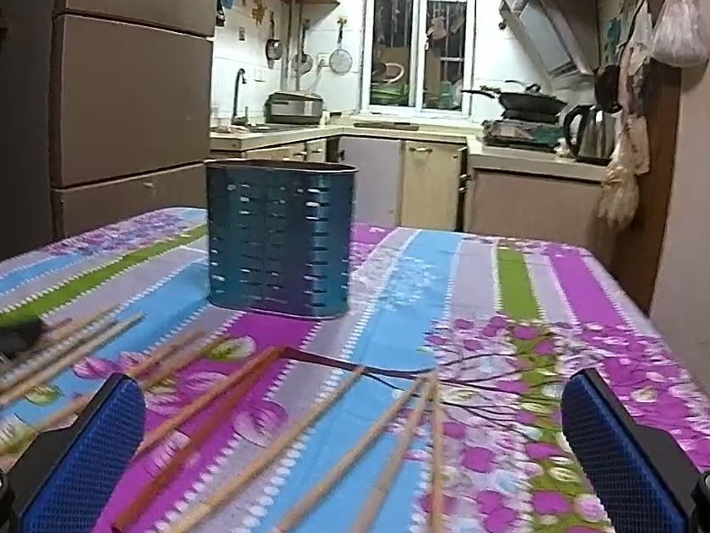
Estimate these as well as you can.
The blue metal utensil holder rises 13.3 centimetres from the table.
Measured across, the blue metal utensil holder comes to 13.7 centimetres.
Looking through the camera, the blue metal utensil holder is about 47.1 centimetres away.
